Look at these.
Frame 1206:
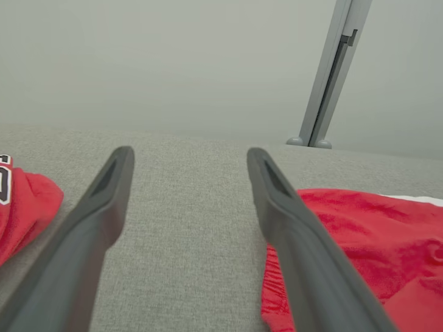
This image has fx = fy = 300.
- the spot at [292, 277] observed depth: 72 mm
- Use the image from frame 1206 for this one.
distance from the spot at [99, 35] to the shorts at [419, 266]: 638 mm
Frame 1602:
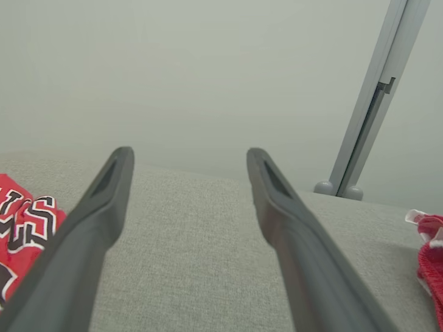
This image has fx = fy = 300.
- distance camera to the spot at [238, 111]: 654 mm
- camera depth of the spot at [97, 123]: 689 mm
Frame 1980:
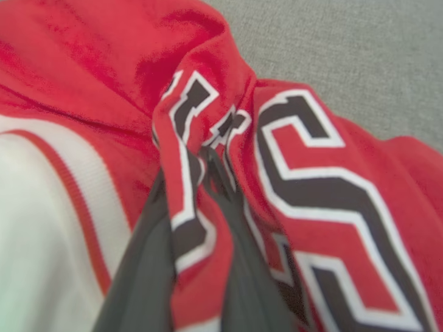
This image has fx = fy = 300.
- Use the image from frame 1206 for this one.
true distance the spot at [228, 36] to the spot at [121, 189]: 581 mm
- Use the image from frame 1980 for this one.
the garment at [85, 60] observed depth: 122 mm
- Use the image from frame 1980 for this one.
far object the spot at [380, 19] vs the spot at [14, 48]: the spot at [380, 19]
